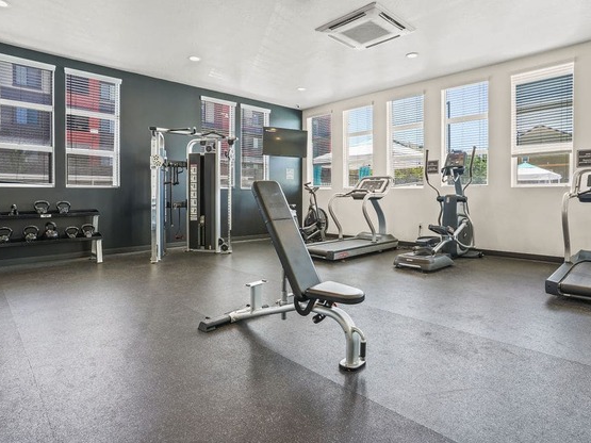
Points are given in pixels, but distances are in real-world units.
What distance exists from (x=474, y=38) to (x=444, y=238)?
2859mm

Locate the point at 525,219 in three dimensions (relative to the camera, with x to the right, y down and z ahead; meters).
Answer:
(3.70, -0.03, 5.94)

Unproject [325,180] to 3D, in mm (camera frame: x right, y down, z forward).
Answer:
(735, -1005, 9110)

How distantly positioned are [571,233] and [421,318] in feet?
12.9

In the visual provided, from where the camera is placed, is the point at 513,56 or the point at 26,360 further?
the point at 513,56

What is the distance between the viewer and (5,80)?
5.45m

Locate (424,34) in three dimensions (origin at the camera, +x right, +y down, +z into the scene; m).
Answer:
(1.75, -2.54, 5.03)

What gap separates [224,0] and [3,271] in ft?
15.2

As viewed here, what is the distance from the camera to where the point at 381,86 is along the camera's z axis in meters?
7.51

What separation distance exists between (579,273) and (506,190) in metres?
2.51

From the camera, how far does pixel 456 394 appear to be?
1941 mm

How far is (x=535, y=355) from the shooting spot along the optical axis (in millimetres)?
2423

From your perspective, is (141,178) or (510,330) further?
(141,178)

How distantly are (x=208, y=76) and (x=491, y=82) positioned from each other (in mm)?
4954

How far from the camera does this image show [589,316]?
10.4 feet

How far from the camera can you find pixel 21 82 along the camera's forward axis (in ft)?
18.3

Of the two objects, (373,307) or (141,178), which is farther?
(141,178)

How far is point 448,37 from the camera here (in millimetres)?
5138

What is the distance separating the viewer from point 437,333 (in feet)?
9.26

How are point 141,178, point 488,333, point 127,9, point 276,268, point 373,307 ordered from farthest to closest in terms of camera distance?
1. point 141,178
2. point 276,268
3. point 127,9
4. point 373,307
5. point 488,333

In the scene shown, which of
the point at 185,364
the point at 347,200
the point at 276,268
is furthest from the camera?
the point at 347,200

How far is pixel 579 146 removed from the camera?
5379 mm

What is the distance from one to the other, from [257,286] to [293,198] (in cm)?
630
